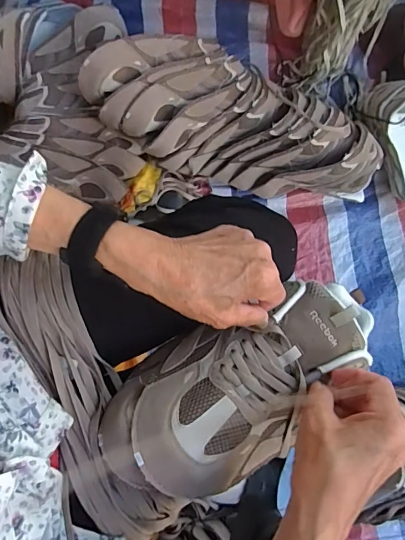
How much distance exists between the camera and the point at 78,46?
757mm

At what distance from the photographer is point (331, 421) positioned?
306mm

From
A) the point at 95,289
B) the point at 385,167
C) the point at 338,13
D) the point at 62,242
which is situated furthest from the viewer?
the point at 385,167

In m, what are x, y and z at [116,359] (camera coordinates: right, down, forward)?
(-0.097, 0.101, 0.464)

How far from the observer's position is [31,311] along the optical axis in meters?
0.37

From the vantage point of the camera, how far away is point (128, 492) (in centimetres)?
35.3

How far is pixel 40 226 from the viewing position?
0.29 m

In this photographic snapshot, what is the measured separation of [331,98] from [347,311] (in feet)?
2.36

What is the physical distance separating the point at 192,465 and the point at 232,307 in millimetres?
128

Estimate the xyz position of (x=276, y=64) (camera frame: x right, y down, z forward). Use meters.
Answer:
(0.172, -0.478, 0.951)

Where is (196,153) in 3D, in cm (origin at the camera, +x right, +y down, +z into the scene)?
(-1.1, -22.5, 78.9)

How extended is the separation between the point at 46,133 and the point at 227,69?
0.33 metres

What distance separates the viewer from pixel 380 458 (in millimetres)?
281

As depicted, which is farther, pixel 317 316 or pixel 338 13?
pixel 338 13

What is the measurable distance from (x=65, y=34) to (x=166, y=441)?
751 mm

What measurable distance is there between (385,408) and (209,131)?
1.952 feet

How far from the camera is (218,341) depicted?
0.38m

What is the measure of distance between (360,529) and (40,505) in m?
0.70

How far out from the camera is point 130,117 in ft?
2.21

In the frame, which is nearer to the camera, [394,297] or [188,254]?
[188,254]

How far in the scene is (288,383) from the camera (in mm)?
368

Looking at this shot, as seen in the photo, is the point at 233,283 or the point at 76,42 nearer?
the point at 233,283

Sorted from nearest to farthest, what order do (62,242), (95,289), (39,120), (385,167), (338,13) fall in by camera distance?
(62,242), (95,289), (39,120), (338,13), (385,167)
